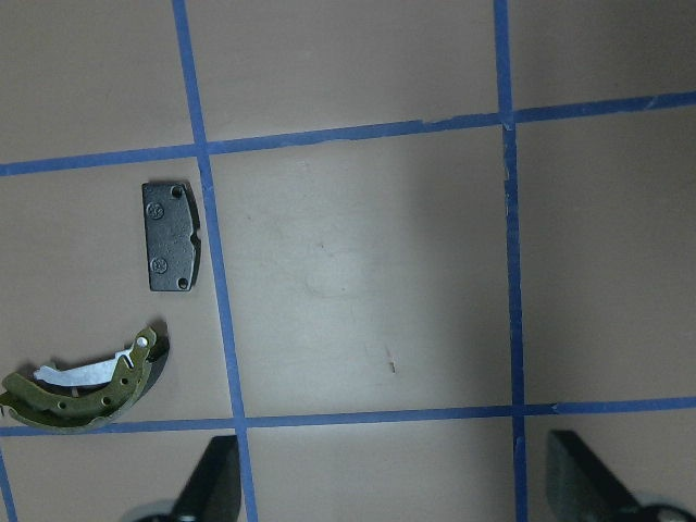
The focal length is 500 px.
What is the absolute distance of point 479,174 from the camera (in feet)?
1.289

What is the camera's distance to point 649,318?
0.403 meters

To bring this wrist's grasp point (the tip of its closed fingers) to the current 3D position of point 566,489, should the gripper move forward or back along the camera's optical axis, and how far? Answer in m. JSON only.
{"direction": "back", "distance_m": 0.028}

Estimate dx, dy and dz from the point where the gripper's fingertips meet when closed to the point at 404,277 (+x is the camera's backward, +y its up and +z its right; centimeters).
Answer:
(-25.3, 4.5, 3.1)

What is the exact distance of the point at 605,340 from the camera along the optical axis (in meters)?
0.410

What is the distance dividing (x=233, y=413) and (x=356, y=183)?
23.1 cm

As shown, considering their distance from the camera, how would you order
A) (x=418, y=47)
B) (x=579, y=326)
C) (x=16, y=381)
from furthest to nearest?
1. (x=16, y=381)
2. (x=579, y=326)
3. (x=418, y=47)

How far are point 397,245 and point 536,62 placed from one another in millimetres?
171

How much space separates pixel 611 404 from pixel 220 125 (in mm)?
394

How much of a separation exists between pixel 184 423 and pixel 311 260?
192mm

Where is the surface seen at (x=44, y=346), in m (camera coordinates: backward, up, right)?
(-0.453, -0.075, -0.276)

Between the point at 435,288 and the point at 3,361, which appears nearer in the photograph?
the point at 435,288

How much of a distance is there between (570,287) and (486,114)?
15.2 centimetres

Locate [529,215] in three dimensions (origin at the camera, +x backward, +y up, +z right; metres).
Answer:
(-0.396, 0.037, 0.140)

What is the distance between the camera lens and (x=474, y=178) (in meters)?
0.394

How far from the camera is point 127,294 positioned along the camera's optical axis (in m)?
0.436

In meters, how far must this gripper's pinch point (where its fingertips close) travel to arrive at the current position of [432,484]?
0.323

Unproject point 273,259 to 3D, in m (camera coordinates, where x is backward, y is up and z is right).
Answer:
(-0.420, 0.003, -0.064)

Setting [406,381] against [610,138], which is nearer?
[610,138]

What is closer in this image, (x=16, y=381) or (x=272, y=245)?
(x=272, y=245)

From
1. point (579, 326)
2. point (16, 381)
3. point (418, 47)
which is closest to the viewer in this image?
point (418, 47)

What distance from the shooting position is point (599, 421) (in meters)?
0.422

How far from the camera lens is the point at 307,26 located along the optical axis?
38.3cm

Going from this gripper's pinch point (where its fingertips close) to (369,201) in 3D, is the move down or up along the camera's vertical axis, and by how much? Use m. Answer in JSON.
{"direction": "up", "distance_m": 0.107}

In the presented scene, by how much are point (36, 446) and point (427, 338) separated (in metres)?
0.380

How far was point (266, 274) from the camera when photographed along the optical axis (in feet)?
1.387

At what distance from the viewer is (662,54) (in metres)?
0.366
